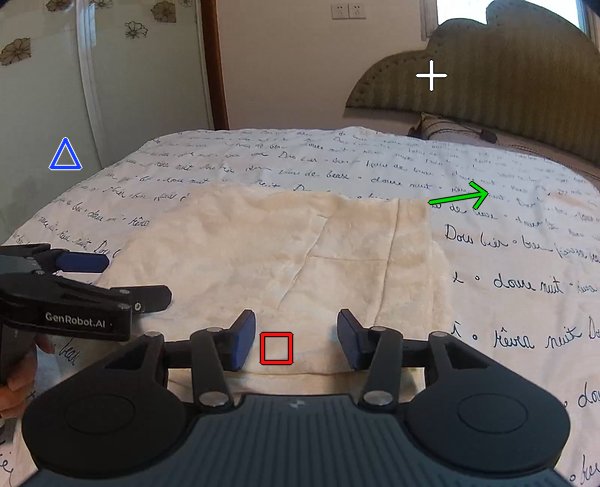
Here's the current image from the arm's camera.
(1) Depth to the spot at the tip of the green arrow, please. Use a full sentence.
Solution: Relative to the camera, the spot at the tip of the green arrow sits at a depth of 35.8cm.
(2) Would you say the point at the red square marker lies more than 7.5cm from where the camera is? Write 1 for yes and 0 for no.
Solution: 1
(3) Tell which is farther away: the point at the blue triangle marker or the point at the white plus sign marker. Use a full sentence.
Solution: Checking the point at the blue triangle marker against the point at the white plus sign marker, the farther from the camera turns out to be the point at the white plus sign marker.
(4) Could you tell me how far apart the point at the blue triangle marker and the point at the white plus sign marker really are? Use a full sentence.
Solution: The estimated distance from the point at the white plus sign marker to the point at the blue triangle marker is 154.6cm.
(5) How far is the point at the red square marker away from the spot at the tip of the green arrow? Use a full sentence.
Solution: The distance separating the point at the red square marker and the spot at the tip of the green arrow is roughly 39.2cm.
